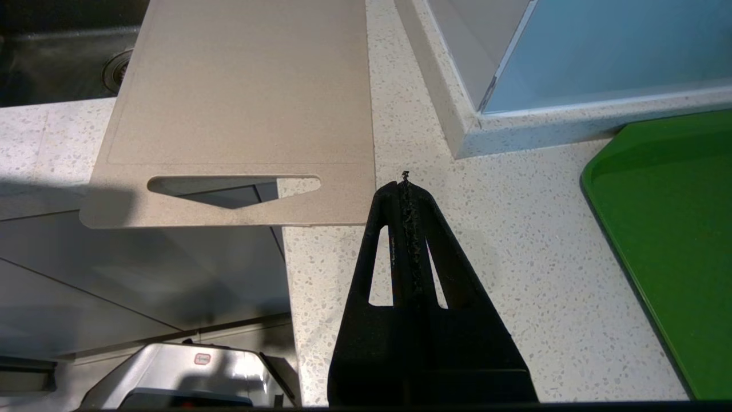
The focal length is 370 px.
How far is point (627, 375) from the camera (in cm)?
28.5
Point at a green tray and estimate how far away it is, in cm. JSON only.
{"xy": [656, 178], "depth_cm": 39.3}
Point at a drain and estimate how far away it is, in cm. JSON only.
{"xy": [115, 67], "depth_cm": 63.9}
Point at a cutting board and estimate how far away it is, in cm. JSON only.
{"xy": [245, 98], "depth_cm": 37.6}
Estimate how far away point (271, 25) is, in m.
0.434
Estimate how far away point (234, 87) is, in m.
0.381
